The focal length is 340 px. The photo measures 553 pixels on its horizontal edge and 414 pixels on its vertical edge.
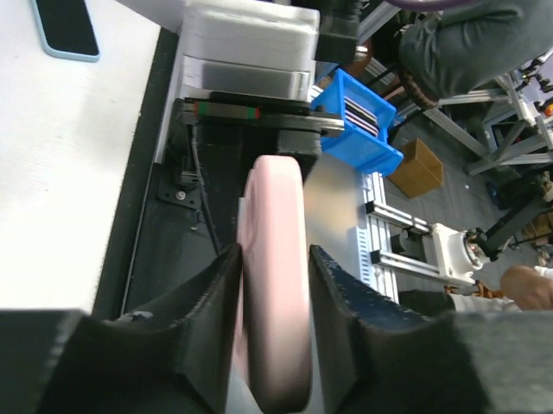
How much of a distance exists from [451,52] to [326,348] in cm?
191.0

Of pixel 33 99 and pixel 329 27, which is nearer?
pixel 329 27

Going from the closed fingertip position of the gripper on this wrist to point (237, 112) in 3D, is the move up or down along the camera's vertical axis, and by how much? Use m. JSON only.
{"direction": "up", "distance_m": 0.064}

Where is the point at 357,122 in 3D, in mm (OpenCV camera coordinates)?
(186, -212, 801)

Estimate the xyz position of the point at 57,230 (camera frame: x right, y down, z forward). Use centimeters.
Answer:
(-27.4, 2.3, 41.6)

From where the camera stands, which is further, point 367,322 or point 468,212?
point 468,212

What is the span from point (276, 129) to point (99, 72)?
48.7cm

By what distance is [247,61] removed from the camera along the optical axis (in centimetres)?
11.0

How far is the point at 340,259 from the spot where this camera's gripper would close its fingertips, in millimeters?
590

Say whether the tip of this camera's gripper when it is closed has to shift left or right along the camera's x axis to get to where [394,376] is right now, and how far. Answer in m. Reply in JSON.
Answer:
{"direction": "right", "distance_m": 0.018}

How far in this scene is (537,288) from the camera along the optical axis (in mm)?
850

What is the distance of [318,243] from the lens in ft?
2.271

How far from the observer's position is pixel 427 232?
37.26 inches

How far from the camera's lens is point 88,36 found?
0.518 metres

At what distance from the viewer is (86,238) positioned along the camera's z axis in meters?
0.434

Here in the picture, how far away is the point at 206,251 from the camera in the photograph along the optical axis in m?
0.527

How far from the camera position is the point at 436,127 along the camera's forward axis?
3582mm

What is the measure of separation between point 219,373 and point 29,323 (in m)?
0.067

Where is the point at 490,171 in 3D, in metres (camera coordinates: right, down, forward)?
(2.589, -0.502, 4.103)

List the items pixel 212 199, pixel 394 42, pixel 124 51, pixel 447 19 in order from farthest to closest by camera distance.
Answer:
pixel 394 42, pixel 447 19, pixel 124 51, pixel 212 199

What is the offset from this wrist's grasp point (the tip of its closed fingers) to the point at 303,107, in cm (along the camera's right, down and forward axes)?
(1.4, -7.0, 2.0)

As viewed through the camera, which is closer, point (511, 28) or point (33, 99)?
point (33, 99)

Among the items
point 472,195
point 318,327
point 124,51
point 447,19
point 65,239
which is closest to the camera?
point 318,327

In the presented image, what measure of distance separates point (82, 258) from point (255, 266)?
1.305 ft

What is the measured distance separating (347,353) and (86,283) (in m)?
0.438

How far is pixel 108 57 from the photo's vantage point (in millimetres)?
539

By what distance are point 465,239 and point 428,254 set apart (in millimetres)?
103
